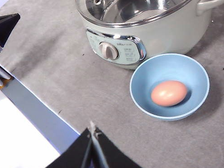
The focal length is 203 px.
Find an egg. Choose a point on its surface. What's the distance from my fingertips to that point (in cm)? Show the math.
Where the fingertips would meet: pixel (92, 131), depth ~ 13.4 cm
Egg: pixel (168, 92), depth ~ 33.9 cm
Forward = object depth - fingertip depth = 33.9 - 13.4 = 20.5 cm
Right of the fingertips ~ 12.6 cm
Down from the fingertips ~ -2.6 cm
Straight-line distance = sqrt(forward**2 + right**2 + down**2) = sqrt(20.5**2 + 12.6**2 + (-2.6)**2) = 24.2 cm
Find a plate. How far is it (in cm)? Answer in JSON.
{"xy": [143, 98], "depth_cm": 37.3}
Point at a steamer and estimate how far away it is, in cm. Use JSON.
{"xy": [161, 34], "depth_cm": 32.1}
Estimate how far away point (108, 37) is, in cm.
34.2
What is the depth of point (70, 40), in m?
0.548
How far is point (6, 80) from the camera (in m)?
1.725
